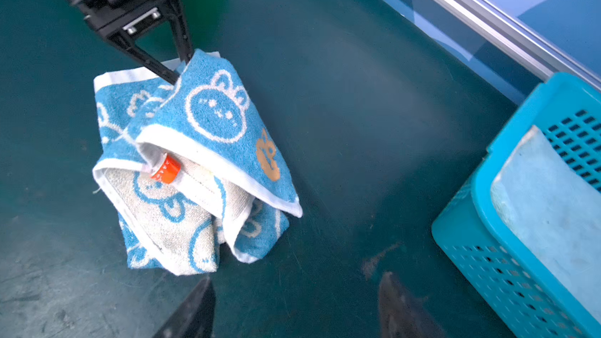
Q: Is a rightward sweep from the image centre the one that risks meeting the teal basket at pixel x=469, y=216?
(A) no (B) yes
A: (B) yes
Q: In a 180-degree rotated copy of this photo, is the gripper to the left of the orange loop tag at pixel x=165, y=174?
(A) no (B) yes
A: (B) yes
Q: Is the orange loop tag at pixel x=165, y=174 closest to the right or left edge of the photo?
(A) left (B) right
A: (A) left
